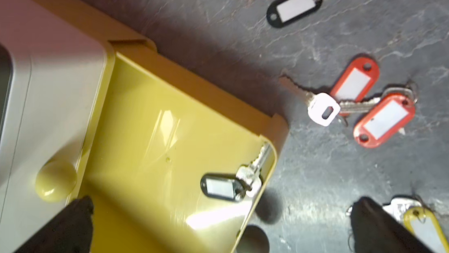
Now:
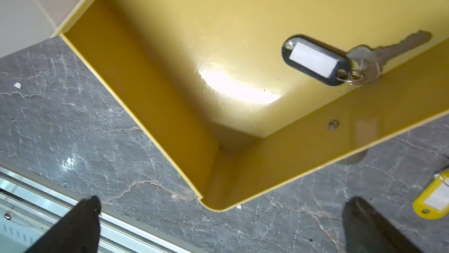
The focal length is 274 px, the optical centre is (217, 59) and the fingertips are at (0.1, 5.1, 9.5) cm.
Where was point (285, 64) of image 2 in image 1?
[207, 197]
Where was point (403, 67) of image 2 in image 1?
[272, 170]
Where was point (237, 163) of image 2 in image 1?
out of view
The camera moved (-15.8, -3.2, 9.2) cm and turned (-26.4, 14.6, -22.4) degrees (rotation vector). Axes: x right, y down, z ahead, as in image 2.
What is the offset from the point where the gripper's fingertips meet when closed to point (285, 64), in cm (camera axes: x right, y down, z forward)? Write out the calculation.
In image 1: (207, 197)
Lens distortion: small
Corrected for the turn = (207, 197) rotated by (26.4, -14.6, 22.4) degrees = (114, 40)
Disparity in x = 114 - 285 = -171 px
Pixels from centre = 114 - 217 = -103 px
Depth = (focal length × move right - pixels from centre × move ahead) / disparity = (274 × (-15.8) - (-103) × 9.2) / (-171) = (-4329.2 - (-947.6)) / (-171) = -3381.6 / (-171) = 19.8 cm
Right of the camera = (x - centre x) × depth / focal length = (285 - 217) × 19.8 / 274 = 4.9 cm
Down from the camera = (y - centre y) × depth / focal length = (64 - 59) × 19.8 / 274 = 0.4 cm
Offset = (right, down, depth) - fingertips = (4.9, 0.4, 19.8) - (0.1, 5.1, 9.5) = (4.8, -4.7, 10.3) cm
Between the fingers? no
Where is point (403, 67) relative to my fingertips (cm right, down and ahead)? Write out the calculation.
In image 1: (272, 170)
Lens distortion: small
Corrected for the turn = (272, 170) rotated by (26.4, -14.6, 22.4) degrees = (182, 39)
Disparity in x = 182 - 403 = -221 px
Pixels from centre = 182 - 217 = -35 px
Depth = (focal length × move right - pixels from centre × move ahead) / disparity = (274 × (-15.8) - (-35) × 9.2) / (-221) = (-4329.2 - (-322)) / (-221) = -4007.2 / (-221) = 18.1 cm
Right of the camera = (x - centre x) × depth / focal length = (403 - 217) × 18.1 / 274 = 12.3 cm
Down from the camera = (y - centre y) × depth / focal length = (67 - 59) × 18.1 / 274 = 0.5 cm
Offset = (right, down, depth) - fingertips = (12.3, 0.5, 18.1) - (0.1, 5.1, 9.5) = (12.2, -4.6, 8.6) cm
Between the fingers? no
